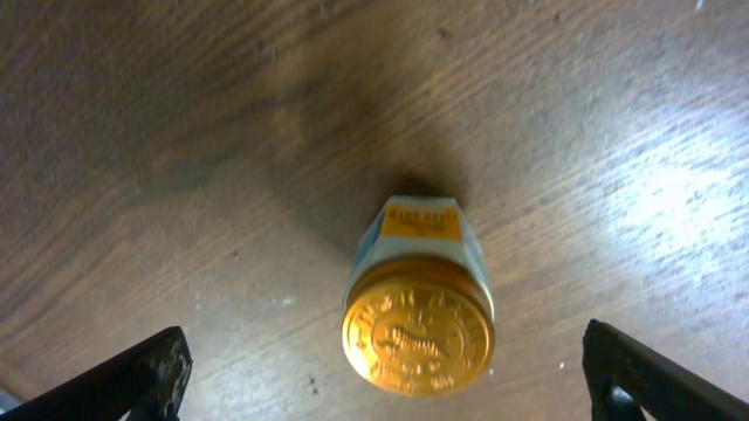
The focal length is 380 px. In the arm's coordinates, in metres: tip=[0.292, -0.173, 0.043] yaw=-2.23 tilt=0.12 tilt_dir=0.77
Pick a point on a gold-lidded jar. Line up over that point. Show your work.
Gold-lidded jar: pixel (417, 335)
Where the gripper would land: (371, 344)
Offset right in the picture ≈ 0.011 m
Offset up in the picture ≈ 0.004 m
Picture right, in the arm's axes = (cos(yaw), sin(yaw)) = (cos(-2.23), sin(-2.23)) = (-0.612, -0.790)
Picture up, in the arm's axes = (-sin(yaw), cos(yaw)) = (0.790, -0.612)
Move = offset right × picture right + offset up × picture up = 0.011 × (-0.612, -0.790) + 0.004 × (0.790, -0.612) = (-0.004, -0.011) m
New position = tip + move = (0.292, -0.173) + (-0.004, -0.011) = (0.288, -0.184) m
Length of the move = √((-0.004)² + (-0.011)²) = 0.012 m
Lined up to begin with (within 0.02 m)? 0.012 < 0.02, so yes
